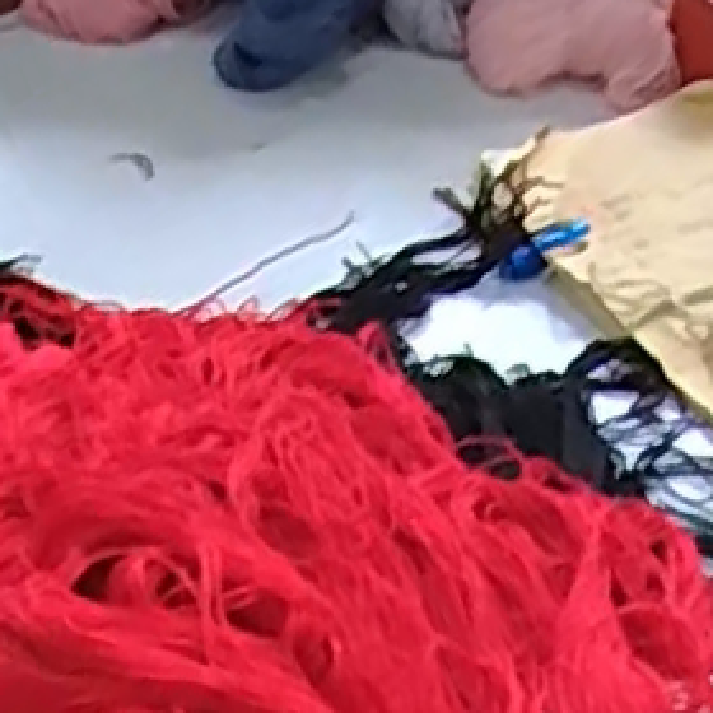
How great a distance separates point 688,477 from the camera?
564mm

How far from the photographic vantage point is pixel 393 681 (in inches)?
16.46

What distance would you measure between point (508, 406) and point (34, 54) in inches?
15.74

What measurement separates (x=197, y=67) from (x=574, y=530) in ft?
1.399

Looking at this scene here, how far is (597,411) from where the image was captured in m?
0.586

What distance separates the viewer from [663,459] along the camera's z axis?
571mm

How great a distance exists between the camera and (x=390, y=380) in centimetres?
56.2

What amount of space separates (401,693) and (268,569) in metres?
0.053

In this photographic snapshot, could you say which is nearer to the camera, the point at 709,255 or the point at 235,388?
the point at 235,388

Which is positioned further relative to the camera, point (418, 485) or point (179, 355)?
point (179, 355)

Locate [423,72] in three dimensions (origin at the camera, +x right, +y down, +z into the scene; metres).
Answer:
(0.038, -0.161, 0.825)

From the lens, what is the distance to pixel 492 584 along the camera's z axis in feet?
1.534

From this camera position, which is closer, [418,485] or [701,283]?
[418,485]

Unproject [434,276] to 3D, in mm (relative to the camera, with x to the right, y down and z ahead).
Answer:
(35, -36, 663)

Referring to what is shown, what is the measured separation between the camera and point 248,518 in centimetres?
46.3

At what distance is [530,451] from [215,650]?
18.4cm

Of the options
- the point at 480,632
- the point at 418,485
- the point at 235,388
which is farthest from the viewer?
the point at 235,388

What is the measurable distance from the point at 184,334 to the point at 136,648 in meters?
0.231

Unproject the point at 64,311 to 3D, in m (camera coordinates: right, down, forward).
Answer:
(-0.128, -0.020, 0.644)

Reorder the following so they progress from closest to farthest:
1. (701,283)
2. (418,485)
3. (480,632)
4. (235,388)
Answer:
(480,632) → (418,485) → (235,388) → (701,283)

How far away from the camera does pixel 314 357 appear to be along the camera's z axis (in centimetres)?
56.0

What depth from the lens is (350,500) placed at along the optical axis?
47.6 centimetres

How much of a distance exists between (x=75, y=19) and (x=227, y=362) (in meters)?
0.373
